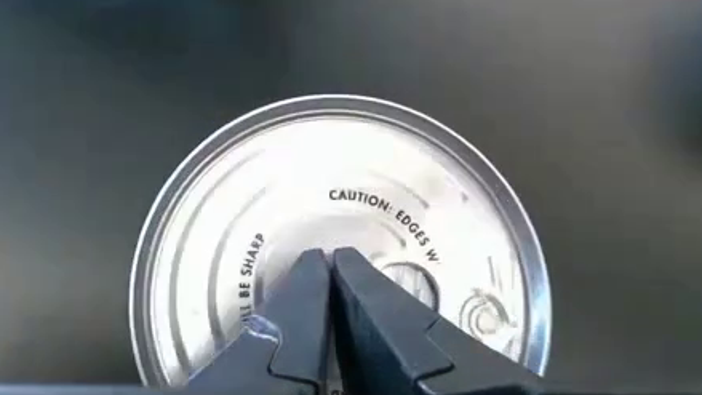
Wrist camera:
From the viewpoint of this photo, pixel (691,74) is 17.6cm away.
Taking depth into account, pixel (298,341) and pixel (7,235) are 10.9cm apart.
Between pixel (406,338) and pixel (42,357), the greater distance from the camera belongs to pixel (42,357).
